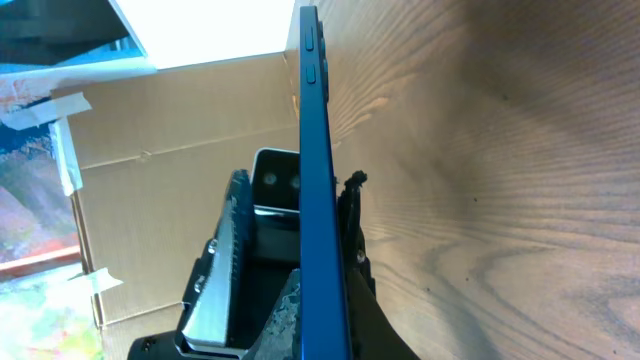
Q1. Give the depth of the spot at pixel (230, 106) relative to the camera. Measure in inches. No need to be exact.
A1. 34 in

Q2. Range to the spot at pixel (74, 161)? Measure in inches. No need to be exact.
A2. 30 in

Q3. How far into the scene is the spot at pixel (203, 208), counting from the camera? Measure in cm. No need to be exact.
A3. 80 cm

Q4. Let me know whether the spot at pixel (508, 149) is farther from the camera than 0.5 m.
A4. no

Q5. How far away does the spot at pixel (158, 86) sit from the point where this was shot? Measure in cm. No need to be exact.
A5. 82 cm

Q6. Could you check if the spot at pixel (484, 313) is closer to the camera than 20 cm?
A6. no

